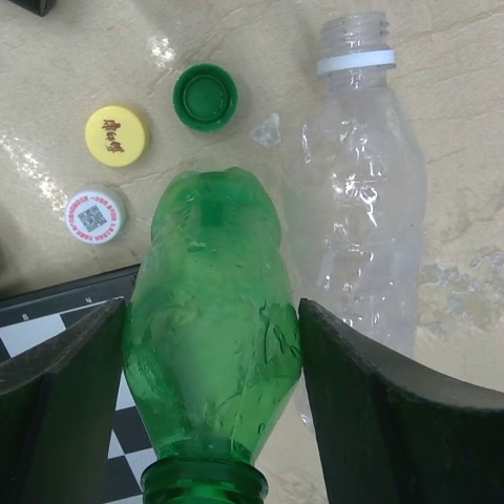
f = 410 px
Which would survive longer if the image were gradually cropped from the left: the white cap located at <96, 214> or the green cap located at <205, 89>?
the green cap
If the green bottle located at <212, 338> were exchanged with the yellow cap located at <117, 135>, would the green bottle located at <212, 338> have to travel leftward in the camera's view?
yes
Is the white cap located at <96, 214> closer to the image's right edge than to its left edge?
no
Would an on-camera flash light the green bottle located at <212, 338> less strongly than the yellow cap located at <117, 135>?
no
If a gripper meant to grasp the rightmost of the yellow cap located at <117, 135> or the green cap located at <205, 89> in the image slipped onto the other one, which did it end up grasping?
the yellow cap
